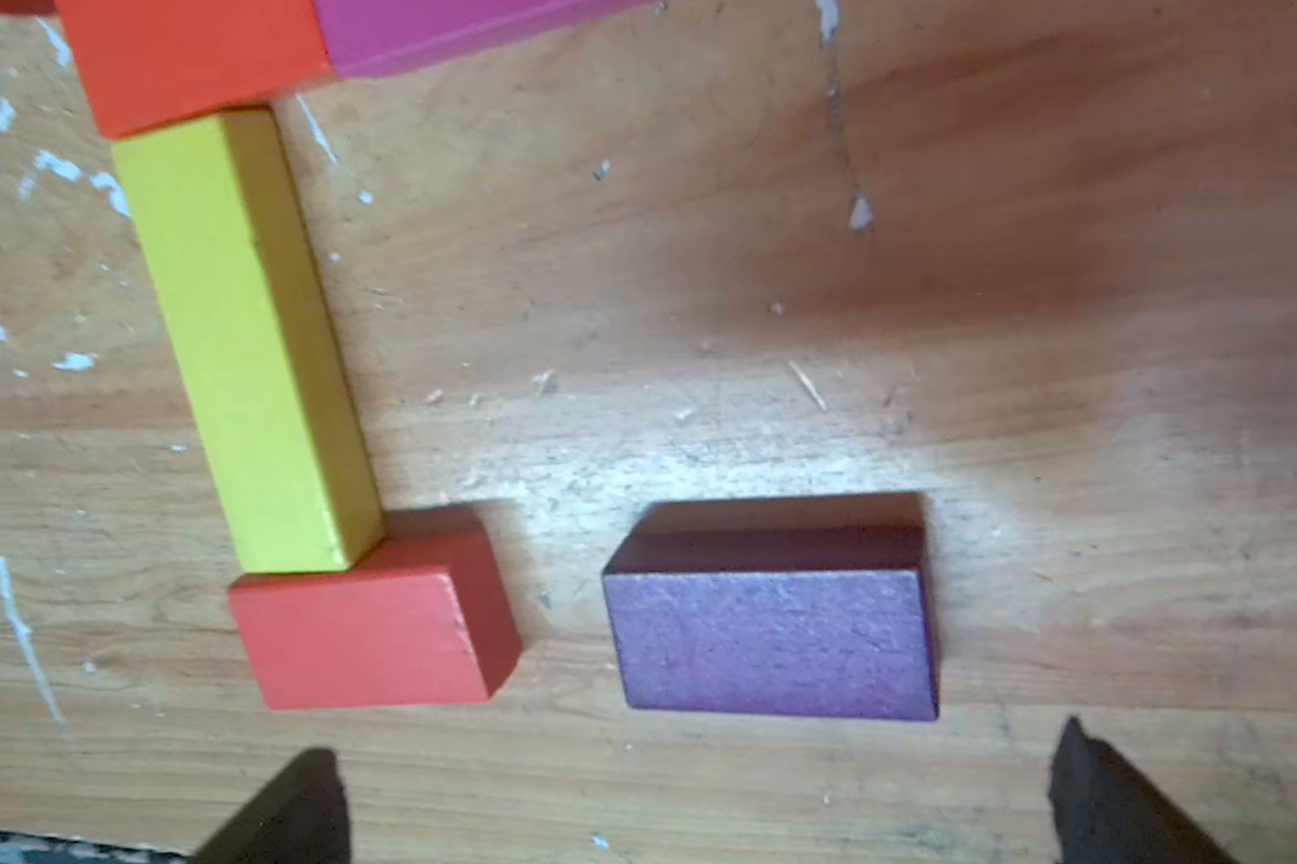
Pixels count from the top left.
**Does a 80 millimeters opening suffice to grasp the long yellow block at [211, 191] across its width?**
Yes.

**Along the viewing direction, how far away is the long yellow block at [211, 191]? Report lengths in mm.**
~158 millimeters.

